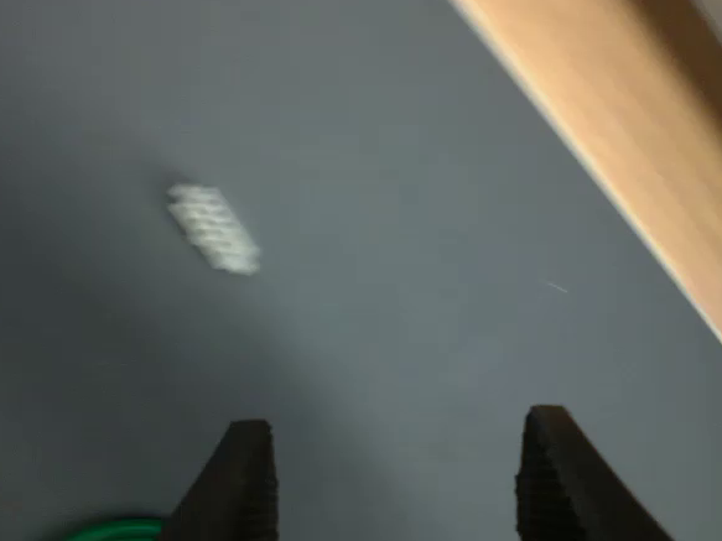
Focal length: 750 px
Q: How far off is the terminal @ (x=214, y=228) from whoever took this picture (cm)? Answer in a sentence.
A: The estimated depth of the terminal @ (x=214, y=228) from the camera is 24.4 centimetres.
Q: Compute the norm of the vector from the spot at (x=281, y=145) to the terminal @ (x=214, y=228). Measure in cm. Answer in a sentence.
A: The estimated distance from the terminal @ (x=214, y=228) to the spot at (x=281, y=145) is 3.5 centimetres.
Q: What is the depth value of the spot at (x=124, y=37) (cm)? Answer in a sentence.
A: The depth of the spot at (x=124, y=37) is 23.4 centimetres.
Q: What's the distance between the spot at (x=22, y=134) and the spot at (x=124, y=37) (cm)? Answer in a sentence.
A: The segment joining the spot at (x=22, y=134) and the spot at (x=124, y=37) has a length of 4.3 centimetres.
